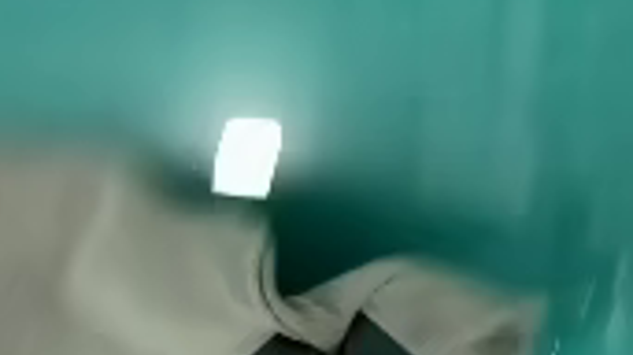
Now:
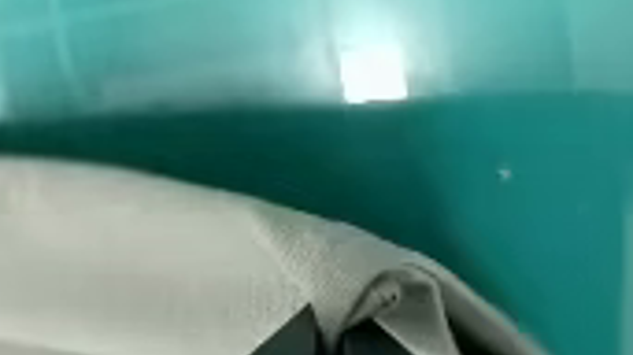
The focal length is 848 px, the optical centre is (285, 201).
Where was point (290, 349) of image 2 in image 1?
on the gripper
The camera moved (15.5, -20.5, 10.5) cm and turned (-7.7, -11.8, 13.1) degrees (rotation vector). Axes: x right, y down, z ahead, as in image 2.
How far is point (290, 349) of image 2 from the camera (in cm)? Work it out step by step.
Same point in image 1: it moves with the camera, so can't triangulate
Depth by eye ≈ 14.2 cm
